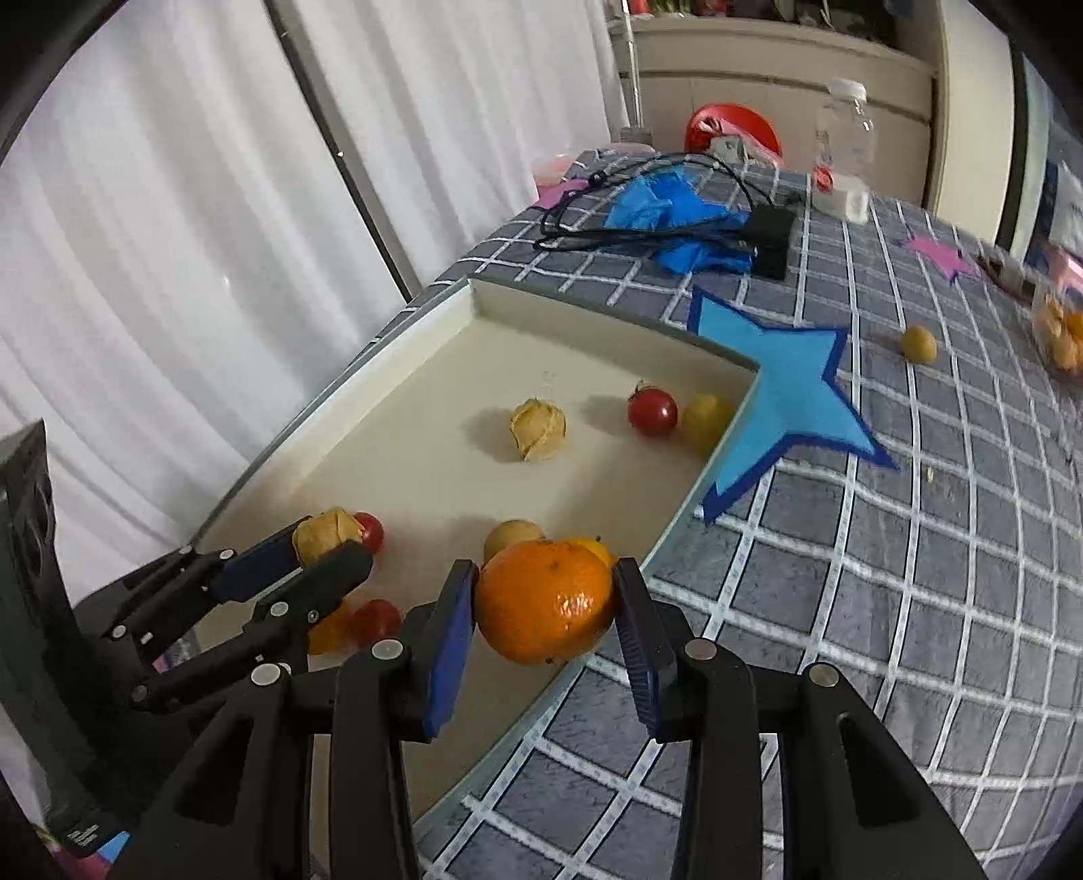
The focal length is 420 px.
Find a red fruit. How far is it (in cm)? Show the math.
Pixel: (652, 407)
Opposite edges: (628, 406), (677, 417)
Size in pixels = sqrt((677 - 628)**2 + (417 - 406)**2) = 50 px
Physical size ~ 2.4 cm
Distance = focal length * physical size / size in pixels = 420 * 2.4 / 50 = 20.2 cm
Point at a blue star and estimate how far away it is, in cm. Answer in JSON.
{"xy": [799, 405], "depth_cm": 19.0}
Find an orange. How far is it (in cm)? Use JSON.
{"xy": [543, 597], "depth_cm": 9.6}
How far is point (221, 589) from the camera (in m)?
0.121
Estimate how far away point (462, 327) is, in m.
0.285
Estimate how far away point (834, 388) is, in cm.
19.0
